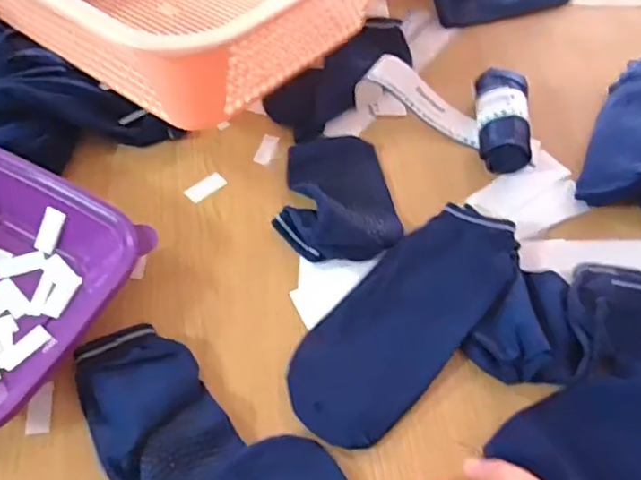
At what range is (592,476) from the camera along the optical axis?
391mm

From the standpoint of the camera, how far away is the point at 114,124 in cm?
52.5

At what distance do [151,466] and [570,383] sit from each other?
28.4cm

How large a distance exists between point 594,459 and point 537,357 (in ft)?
0.238

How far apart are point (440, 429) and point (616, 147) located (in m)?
0.292

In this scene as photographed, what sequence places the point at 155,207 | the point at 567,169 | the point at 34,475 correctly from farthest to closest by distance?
the point at 567,169
the point at 155,207
the point at 34,475

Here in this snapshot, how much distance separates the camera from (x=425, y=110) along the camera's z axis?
0.561 m

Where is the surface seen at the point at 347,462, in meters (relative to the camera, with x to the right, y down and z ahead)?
(0.017, 0.145, 0.395)

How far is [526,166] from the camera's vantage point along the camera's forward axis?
0.542m

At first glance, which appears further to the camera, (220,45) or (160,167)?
(160,167)

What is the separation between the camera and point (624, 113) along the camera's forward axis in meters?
0.550

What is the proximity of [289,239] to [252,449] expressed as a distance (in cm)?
16.6

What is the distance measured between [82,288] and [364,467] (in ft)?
0.778

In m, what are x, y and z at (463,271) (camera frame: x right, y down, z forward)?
(0.106, 0.024, 0.452)

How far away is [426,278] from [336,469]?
149mm

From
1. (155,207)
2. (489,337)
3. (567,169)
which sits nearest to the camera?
(489,337)

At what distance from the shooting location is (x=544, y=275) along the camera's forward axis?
473mm

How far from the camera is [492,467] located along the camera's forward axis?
372 mm

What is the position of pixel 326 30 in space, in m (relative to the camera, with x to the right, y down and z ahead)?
(0.005, -0.182, 0.527)

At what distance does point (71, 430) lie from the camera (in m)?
0.400

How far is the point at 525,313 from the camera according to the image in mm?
445

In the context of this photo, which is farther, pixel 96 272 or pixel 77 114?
pixel 77 114

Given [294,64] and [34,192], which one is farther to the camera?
[294,64]
